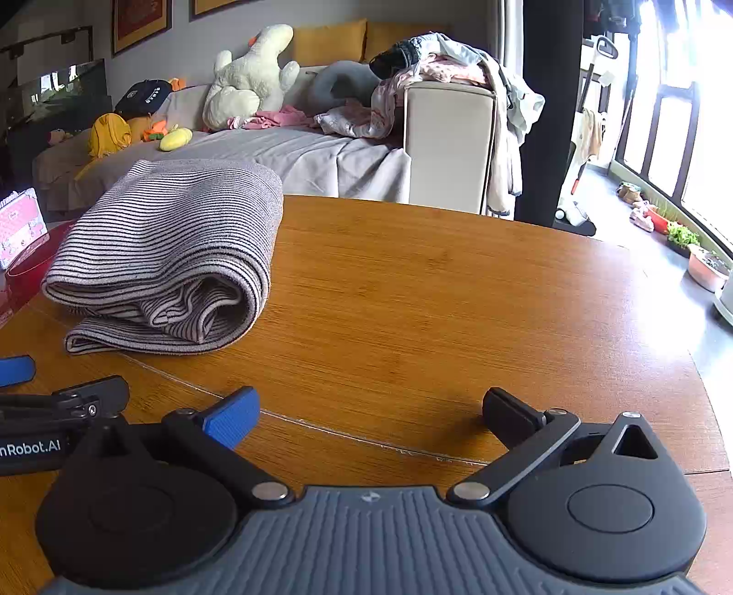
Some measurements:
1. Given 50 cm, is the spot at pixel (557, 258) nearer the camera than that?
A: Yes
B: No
A
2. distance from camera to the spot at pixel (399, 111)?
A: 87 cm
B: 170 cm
A
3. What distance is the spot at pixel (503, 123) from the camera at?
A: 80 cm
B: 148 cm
A
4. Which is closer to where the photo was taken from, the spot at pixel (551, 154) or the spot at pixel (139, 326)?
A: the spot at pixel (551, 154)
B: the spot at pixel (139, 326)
B
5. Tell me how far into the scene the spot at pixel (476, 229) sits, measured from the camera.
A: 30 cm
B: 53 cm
A
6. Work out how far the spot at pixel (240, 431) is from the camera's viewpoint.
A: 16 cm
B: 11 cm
B
